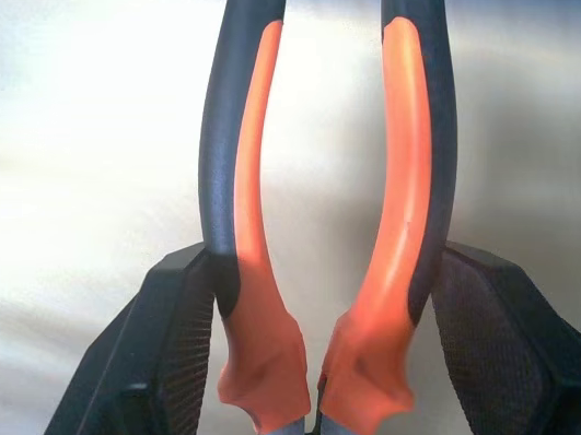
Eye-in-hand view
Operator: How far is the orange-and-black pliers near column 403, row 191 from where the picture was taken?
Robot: 8.1 centimetres.
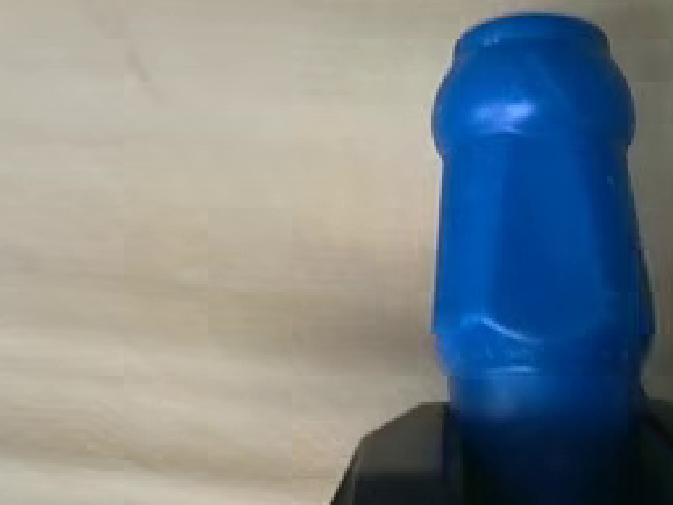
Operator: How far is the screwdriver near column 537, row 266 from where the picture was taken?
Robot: 8.6 centimetres.
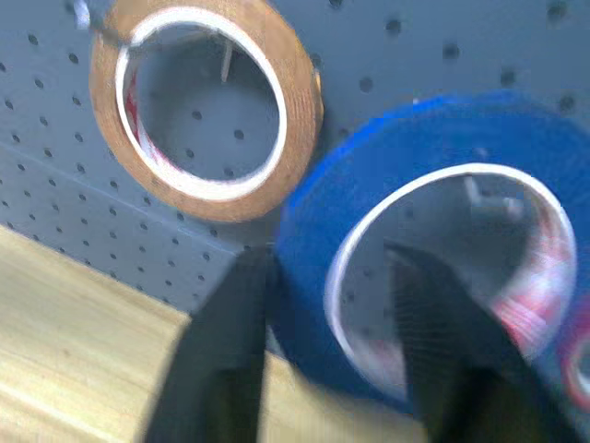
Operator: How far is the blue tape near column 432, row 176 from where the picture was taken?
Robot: 9.3 centimetres.
